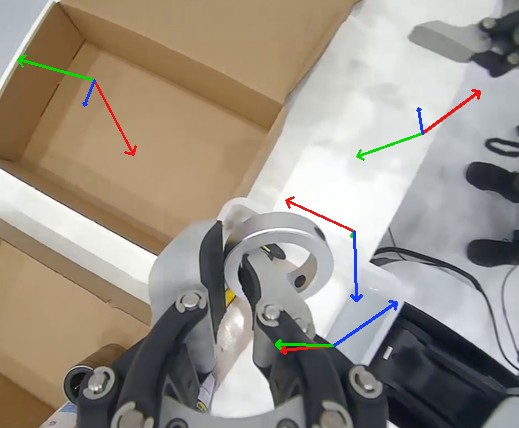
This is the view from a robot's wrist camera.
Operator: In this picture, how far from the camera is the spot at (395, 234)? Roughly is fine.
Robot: 1095 mm
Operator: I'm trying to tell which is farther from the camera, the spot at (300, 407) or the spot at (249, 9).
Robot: the spot at (249, 9)
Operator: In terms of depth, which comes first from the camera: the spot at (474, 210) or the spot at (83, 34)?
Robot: the spot at (83, 34)
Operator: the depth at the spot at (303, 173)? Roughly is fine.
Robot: 368 mm
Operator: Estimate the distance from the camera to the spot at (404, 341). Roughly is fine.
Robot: 798 mm
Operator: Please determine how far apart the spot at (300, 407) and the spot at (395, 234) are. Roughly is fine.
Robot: 1170 mm
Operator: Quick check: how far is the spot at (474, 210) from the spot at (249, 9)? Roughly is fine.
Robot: 1213 mm
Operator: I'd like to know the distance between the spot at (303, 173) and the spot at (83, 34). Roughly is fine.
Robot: 360 mm
